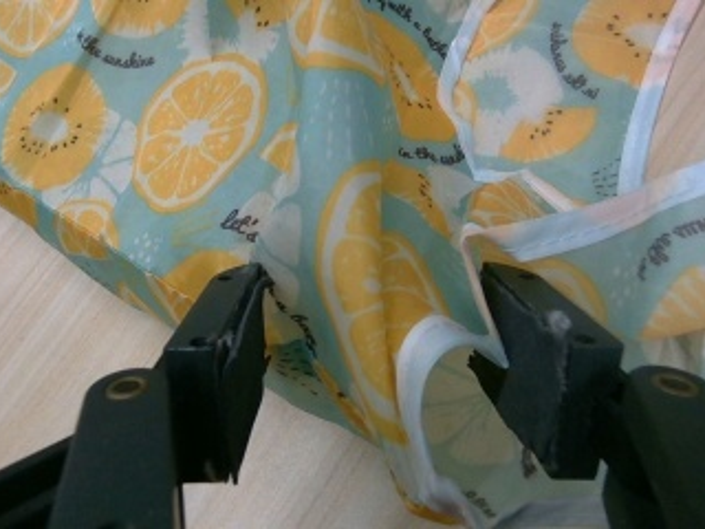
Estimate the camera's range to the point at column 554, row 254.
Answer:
13.3 cm
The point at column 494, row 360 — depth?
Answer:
9.0 cm
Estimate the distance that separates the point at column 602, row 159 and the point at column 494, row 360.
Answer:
10.4 cm
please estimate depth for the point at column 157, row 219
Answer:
15.9 cm
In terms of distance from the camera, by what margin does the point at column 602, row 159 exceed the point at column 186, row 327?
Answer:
8.3 cm
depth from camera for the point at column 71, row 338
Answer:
17.4 cm
